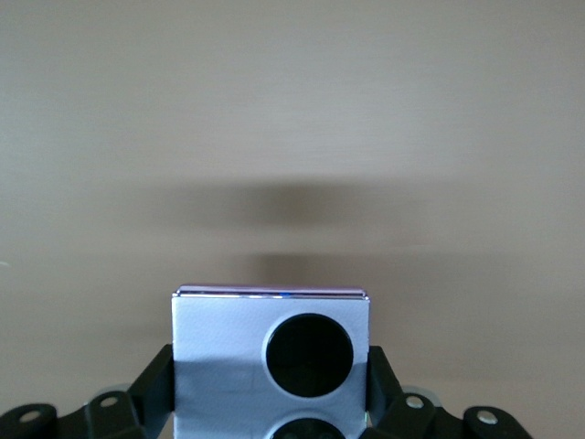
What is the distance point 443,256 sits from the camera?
9.13 inches

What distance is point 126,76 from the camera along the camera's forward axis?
0.220 meters

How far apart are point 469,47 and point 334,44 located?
0.263 ft

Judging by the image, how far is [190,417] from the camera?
130 millimetres

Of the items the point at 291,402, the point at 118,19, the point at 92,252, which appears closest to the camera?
the point at 291,402

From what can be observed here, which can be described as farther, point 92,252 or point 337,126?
point 92,252

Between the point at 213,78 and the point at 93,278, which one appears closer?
the point at 213,78

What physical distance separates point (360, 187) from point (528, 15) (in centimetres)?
13.7

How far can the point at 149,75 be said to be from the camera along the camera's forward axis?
8.63 inches

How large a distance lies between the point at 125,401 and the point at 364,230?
6.46 inches

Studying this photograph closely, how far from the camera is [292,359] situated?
125 mm

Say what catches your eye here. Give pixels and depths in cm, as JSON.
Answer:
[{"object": "lavender-white phone", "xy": [219, 347], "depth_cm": 12.8}]

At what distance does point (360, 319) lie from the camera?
12.7 cm

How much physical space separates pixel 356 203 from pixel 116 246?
6.44 inches

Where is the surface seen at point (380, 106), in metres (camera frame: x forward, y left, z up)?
(0.217, -0.052, 0.072)

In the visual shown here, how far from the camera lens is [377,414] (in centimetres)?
12.1

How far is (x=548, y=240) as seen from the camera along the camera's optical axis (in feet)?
0.745

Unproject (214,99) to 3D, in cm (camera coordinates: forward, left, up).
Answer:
(22.0, 5.1, 7.7)
